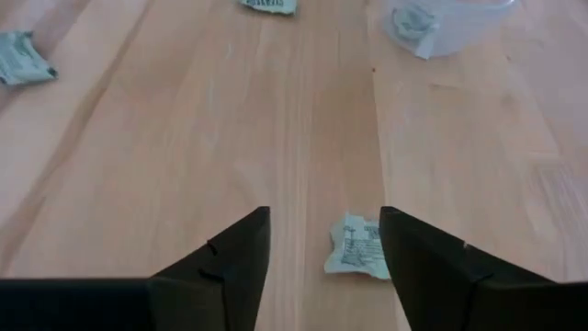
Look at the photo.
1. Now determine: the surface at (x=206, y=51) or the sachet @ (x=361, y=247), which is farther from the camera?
The surface at (x=206, y=51).
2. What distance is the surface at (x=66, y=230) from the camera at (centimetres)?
14.6 cm.
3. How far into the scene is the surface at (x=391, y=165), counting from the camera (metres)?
0.192 m.
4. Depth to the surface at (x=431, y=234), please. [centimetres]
8.0 cm.
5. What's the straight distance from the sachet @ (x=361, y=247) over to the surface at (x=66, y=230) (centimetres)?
14.7 cm.
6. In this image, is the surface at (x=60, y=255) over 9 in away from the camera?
No.
